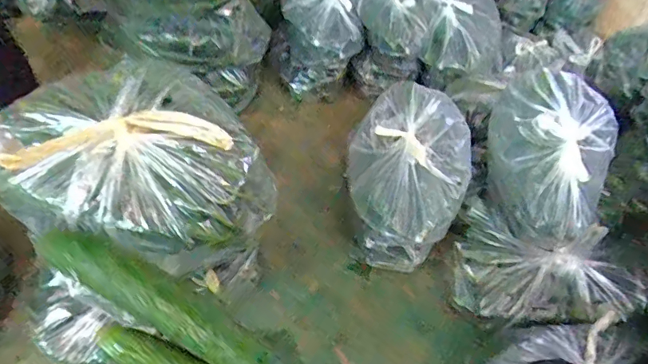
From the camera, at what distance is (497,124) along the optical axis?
880 millimetres

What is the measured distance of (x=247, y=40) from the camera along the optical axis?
103.4 cm

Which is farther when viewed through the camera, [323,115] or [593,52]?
[593,52]

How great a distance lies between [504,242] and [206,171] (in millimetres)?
610

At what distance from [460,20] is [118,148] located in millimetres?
934

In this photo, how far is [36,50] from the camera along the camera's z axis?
127.3cm

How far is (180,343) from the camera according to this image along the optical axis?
358 millimetres

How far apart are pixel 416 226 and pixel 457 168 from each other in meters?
0.138

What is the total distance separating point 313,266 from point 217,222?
38.4cm

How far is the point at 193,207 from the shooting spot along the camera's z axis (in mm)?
531

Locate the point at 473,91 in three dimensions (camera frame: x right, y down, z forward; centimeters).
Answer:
(36.0, -21.8, 109.4)

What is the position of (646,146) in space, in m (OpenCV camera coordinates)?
(0.601, -0.066, 0.844)

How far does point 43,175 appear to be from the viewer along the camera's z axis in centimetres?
53.0

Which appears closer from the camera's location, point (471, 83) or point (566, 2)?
point (471, 83)

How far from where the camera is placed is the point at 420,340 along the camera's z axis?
0.809 m

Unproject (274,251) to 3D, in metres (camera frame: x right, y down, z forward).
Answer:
(-0.094, 0.134, 0.872)

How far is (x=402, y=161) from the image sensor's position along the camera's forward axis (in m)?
0.818

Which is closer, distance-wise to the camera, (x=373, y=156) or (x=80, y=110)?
(x=80, y=110)

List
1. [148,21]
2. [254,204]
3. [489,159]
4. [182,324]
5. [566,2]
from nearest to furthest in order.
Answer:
[182,324] → [254,204] → [489,159] → [148,21] → [566,2]

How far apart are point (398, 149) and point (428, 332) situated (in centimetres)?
33.4

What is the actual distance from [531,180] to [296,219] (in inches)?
17.56

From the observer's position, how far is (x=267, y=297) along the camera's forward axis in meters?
0.835

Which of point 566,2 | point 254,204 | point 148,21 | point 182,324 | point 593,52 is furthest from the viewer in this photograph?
point 566,2
